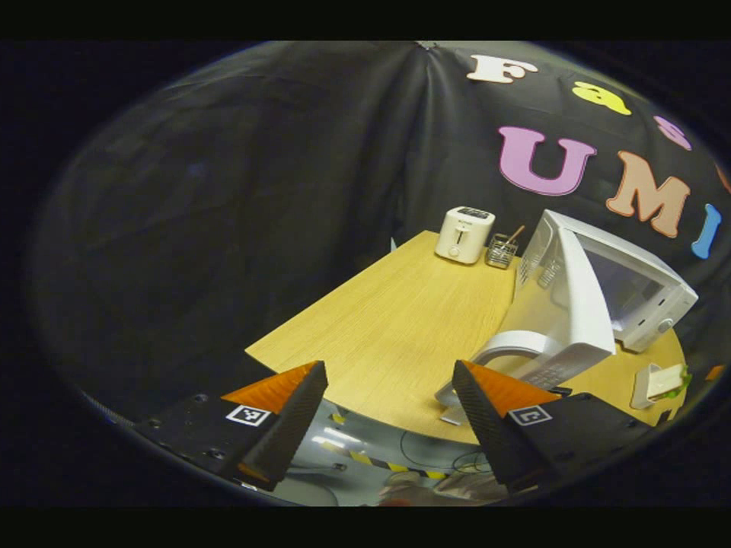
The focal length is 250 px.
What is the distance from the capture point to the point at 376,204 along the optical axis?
2.568ft

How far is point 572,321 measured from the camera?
118 millimetres

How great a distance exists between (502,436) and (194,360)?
0.595 meters

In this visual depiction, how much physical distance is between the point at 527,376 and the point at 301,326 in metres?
0.341

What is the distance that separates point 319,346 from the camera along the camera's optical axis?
35.6cm

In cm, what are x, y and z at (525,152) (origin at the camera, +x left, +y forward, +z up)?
(-50.0, 56.7, 45.5)

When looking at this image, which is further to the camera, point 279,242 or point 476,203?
point 476,203

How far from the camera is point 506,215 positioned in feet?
2.273

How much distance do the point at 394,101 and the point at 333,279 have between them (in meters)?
0.698

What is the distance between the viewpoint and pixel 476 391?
0.097 metres

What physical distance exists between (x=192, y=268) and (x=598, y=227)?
1.097 metres

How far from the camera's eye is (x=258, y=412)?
2.84 inches

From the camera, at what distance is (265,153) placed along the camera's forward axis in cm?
40.4

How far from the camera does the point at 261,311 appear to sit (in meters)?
0.558

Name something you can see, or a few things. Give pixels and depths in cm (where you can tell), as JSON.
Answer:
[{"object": "microwave", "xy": [620, 289]}, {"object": "white toaster", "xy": [464, 234], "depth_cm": 58.1}, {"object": "wire holder", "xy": [502, 251]}]

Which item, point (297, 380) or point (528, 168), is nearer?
point (297, 380)

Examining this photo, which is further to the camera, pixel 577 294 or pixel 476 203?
pixel 476 203

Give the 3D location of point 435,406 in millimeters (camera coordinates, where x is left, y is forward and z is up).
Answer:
(-86, 266, -197)
